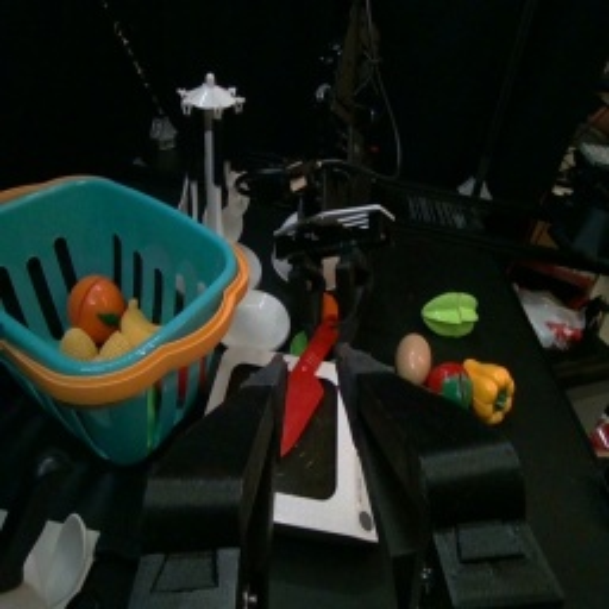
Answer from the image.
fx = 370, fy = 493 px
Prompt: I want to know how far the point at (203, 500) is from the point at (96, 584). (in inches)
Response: 11.8 inches

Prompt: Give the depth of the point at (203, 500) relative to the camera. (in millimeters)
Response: 70 millimeters

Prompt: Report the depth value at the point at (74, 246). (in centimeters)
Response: 43.4 centimeters

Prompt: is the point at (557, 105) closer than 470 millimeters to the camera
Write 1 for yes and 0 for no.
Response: 0

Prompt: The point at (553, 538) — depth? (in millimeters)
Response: 375 millimeters

